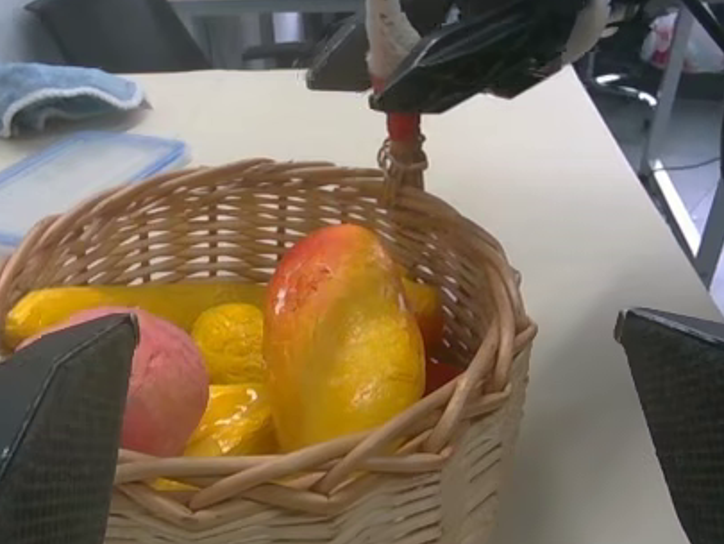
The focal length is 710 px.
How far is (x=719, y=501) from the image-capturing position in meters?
0.085

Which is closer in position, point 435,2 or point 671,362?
point 671,362

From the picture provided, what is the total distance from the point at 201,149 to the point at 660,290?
43.0 centimetres

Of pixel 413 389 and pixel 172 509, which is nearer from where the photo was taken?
pixel 172 509

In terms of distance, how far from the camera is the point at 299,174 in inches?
12.41

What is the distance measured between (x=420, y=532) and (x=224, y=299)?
162 millimetres

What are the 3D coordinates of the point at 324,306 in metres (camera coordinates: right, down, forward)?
(-0.013, 0.011, 0.229)

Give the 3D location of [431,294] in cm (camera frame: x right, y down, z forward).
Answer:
(2.8, 0.9, 29.0)

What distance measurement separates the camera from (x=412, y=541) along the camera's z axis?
0.198 metres

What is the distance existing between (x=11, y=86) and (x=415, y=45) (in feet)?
2.059

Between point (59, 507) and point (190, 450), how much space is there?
16.0 centimetres

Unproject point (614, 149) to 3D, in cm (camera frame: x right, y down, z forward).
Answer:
(22.3, -10.9, 65.2)

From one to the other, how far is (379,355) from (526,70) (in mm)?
126

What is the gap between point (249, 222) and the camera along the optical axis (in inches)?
13.01

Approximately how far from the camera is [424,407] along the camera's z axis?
182mm

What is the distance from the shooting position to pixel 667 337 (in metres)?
0.096

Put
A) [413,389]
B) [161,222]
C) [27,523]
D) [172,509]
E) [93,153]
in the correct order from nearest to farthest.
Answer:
[27,523] → [172,509] → [413,389] → [161,222] → [93,153]

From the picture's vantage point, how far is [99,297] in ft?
0.948

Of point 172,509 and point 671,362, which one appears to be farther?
point 172,509

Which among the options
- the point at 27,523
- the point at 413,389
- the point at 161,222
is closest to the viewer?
the point at 27,523

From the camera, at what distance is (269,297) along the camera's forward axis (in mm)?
247

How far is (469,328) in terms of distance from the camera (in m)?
0.272

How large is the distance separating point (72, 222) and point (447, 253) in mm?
160
